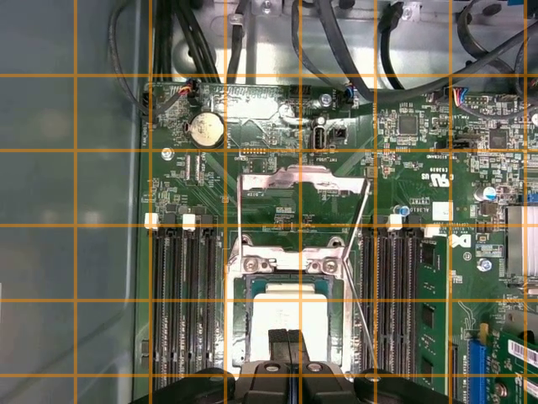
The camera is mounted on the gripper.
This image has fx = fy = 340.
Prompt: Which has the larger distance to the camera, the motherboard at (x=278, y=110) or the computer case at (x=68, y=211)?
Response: motherboard

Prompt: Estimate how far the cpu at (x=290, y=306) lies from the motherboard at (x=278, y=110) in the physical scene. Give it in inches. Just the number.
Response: 4.5

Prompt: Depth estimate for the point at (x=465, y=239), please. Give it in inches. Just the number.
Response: 8.0

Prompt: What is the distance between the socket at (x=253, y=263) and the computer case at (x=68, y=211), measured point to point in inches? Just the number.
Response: 3.9

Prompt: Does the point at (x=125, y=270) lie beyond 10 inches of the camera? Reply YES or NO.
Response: NO

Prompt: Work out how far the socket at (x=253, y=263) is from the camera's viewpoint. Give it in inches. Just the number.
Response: 7.6

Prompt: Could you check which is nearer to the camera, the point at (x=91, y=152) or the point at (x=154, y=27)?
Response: point at (x=91, y=152)

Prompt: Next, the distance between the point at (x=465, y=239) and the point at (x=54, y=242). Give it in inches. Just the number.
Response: 8.5

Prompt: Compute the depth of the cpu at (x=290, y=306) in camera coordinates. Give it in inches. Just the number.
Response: 7.5

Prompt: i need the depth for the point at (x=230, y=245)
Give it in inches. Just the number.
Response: 7.8

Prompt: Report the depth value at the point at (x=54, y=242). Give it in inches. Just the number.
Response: 4.8

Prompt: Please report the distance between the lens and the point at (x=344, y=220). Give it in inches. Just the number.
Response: 7.9

